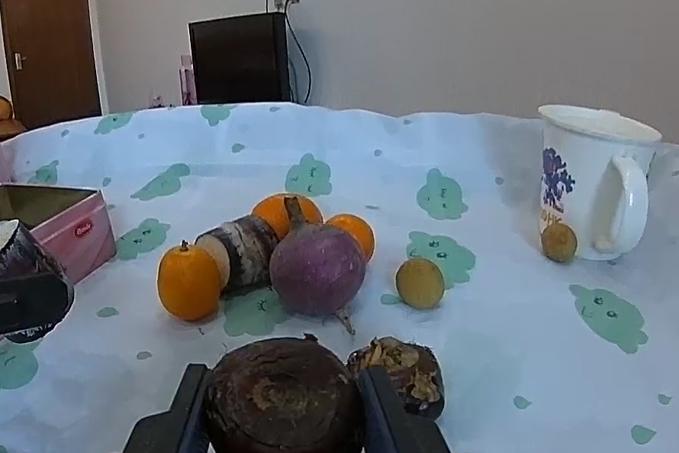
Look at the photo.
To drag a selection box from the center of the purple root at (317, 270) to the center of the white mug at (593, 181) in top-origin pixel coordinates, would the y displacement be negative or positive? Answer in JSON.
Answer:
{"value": "negative"}
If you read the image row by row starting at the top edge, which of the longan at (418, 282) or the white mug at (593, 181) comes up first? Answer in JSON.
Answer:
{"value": "the white mug"}
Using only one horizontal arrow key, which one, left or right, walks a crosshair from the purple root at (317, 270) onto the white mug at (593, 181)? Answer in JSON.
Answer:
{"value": "right"}
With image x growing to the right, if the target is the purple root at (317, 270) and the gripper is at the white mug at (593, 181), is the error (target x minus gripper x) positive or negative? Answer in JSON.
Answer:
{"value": "negative"}
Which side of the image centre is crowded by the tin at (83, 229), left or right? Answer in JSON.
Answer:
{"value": "left"}
